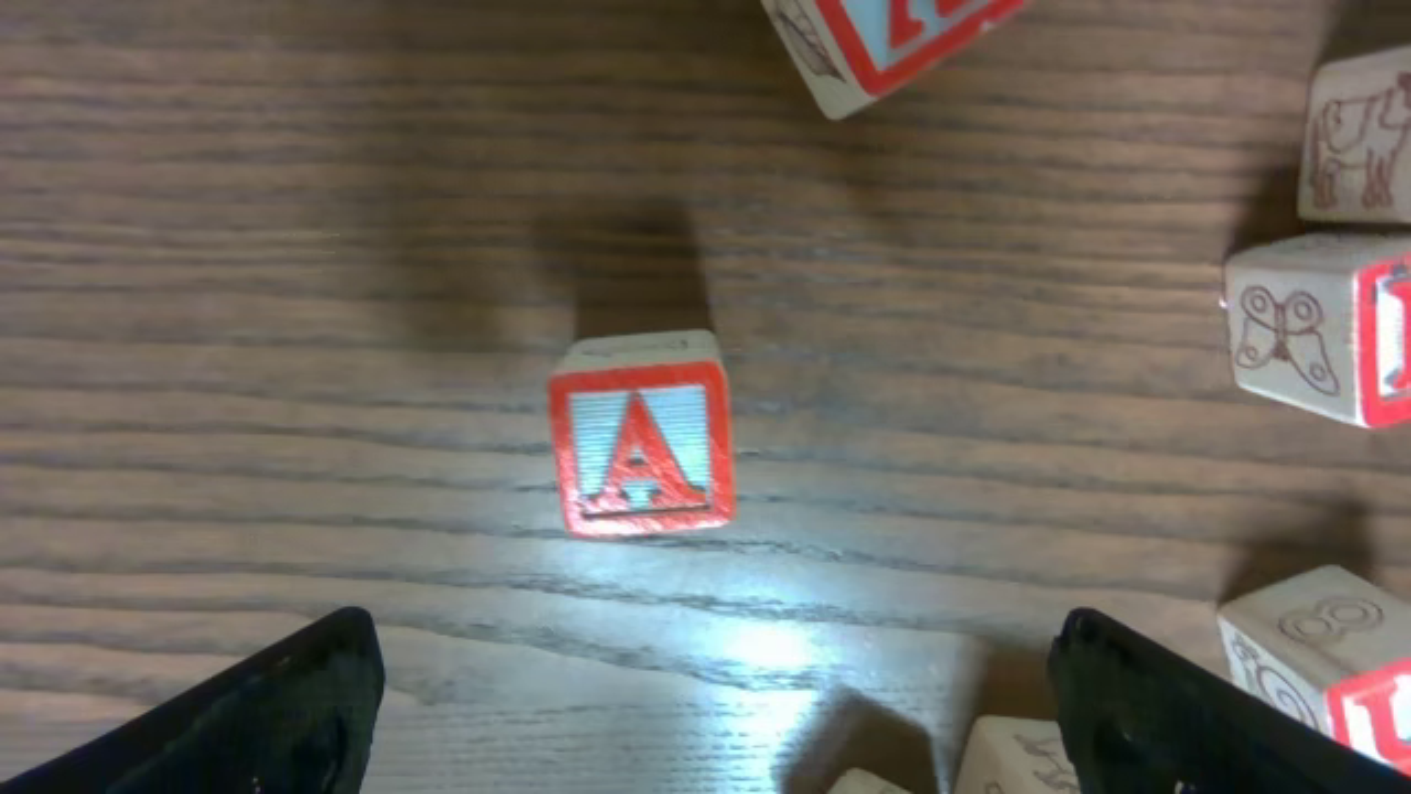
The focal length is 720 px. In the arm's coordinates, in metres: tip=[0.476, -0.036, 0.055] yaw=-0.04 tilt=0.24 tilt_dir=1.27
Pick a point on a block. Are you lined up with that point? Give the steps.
Block: pixel (640, 393)
Where the gripper would land: (694, 547)
Error right in the image ≈ -0.009 m
Error up in the image ≈ 0.029 m
Image right, in the arm's axes = (cos(yaw), sin(yaw)) = (cos(-0.04), sin(-0.04)) = (0.999, -0.040)
Image up, in the arm's axes = (-sin(yaw), cos(yaw)) = (0.040, 0.999)
Move = error right × image right + error up × image up = -0.009 × (0.999, -0.040) + 0.029 × (0.040, 0.999) = (-0.008, 0.029) m
Target = tip + move = (0.476, -0.036) + (-0.008, 0.029) = (0.468, -0.007) m
Length of the move = √((-0.008)² + 0.029²) = 0.030 m
Lined up (within 0.02 m)? 0.030 ≥ 0.02, so no
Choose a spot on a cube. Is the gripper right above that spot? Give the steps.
Cube: pixel (1315, 287)
Where the gripper would land: (694, 547)
Error right in the image ≈ 0.113 m
Error up in the image ≈ 0.047 m
Image right, in the arm's axes = (cos(yaw), sin(yaw)) = (cos(-0.04), sin(-0.04)) = (0.999, -0.040)
Image up, in the arm's axes = (-sin(yaw), cos(yaw)) = (0.040, 0.999)
Move = error right × image right + error up × image up = 0.113 × (0.999, -0.040) + 0.047 × (0.040, 0.999) = (0.115, 0.042) m
Target = tip + move = (0.476, -0.036) + (0.115, 0.042) = (0.591, 0.006) m
Length of the move = √(0.115² + 0.042²) = 0.122 m
Lined up (within 0.02 m)? 0.122 ≥ 0.02, so no
